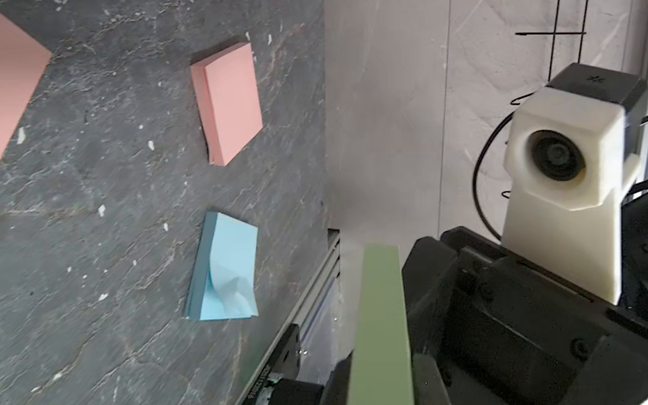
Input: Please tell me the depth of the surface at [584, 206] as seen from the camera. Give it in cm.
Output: 14.0 centimetres
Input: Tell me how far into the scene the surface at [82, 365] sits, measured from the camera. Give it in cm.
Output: 26.7 centimetres
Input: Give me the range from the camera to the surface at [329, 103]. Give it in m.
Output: 0.698 metres
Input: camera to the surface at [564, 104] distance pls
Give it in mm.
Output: 134 millimetres
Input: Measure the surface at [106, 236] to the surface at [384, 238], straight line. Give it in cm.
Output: 53.8 centimetres
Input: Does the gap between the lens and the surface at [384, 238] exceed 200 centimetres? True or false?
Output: false
